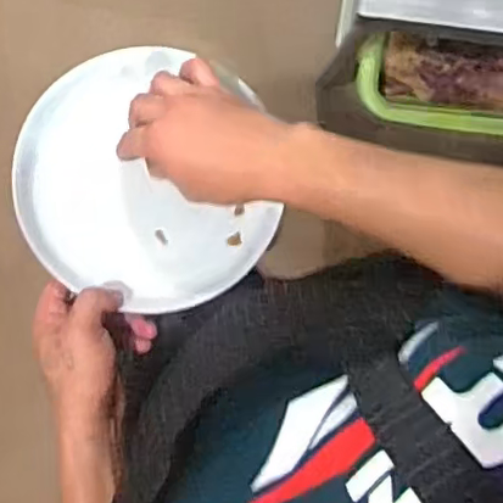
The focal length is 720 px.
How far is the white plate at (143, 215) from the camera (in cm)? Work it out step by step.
Endpoints: (65, 73), (202, 304)
Actual size ≈ 22.7 cm
Size in pixels = √((202 − 65)² + (304 − 73)²) = 269 px
Depth = focal length × actual size ÷ size in pixels = 720 × 22.7 ÷ 269 = 60.8 cm
